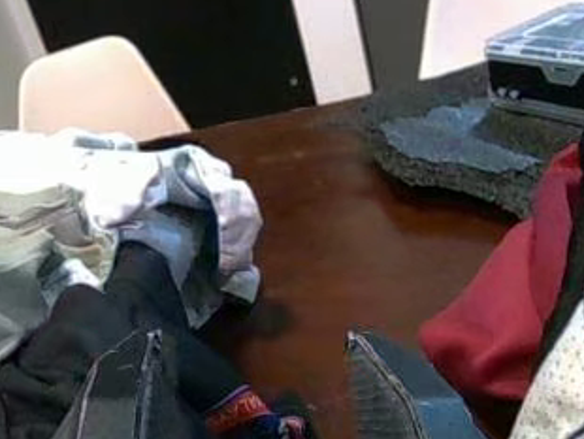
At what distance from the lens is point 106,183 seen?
34.2 centimetres

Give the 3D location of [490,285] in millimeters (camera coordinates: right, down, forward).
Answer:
(75, 26, 303)

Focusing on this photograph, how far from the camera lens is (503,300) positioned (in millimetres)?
292

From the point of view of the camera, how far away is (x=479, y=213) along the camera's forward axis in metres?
0.457

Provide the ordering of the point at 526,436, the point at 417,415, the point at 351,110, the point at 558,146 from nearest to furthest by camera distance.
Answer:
1. the point at 417,415
2. the point at 526,436
3. the point at 558,146
4. the point at 351,110

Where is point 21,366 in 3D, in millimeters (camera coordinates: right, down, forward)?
(-92, 50, 250)

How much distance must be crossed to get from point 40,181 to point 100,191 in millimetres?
37

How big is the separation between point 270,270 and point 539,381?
243mm

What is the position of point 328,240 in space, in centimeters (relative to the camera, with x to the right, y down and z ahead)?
(2.1, 1.3, 47.0)

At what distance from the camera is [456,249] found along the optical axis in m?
0.425

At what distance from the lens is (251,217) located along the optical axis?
1.243ft

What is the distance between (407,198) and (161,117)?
0.744 meters

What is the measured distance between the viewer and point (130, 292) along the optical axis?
0.949ft

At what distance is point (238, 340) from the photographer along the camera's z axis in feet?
1.324

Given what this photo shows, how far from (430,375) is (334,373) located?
26.6cm

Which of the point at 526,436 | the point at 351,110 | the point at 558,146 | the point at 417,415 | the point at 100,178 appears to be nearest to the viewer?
the point at 417,415

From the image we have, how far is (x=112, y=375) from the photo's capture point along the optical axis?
0.093 metres

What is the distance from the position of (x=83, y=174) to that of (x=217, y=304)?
102 mm

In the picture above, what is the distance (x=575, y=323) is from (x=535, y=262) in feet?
0.232

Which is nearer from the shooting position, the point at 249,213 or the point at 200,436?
the point at 200,436

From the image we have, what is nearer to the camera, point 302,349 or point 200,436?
point 200,436

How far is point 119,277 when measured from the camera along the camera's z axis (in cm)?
30.1

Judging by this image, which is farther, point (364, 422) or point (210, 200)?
point (210, 200)
